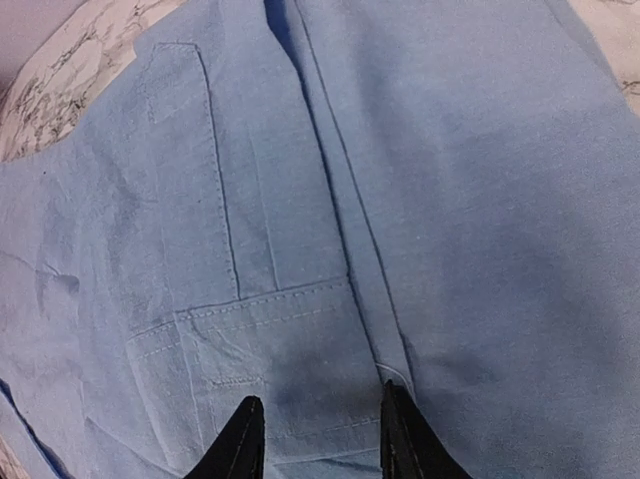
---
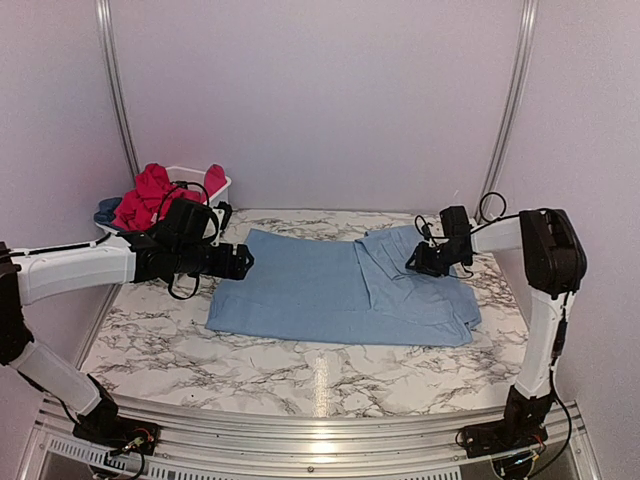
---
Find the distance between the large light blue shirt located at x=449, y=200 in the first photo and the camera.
9.4cm
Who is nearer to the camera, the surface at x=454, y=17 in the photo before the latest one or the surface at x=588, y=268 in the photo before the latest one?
the surface at x=588, y=268 in the photo before the latest one
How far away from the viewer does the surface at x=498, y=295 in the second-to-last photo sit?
8.6cm
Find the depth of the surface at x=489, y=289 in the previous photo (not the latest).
8.7cm
